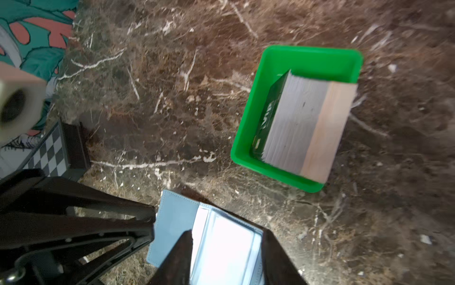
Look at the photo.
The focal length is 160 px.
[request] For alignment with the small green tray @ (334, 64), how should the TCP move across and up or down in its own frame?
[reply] It's 0.113 metres right and 0.086 metres up in the gripper's frame.
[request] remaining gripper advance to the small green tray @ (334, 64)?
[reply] Roughly 0.118 metres.
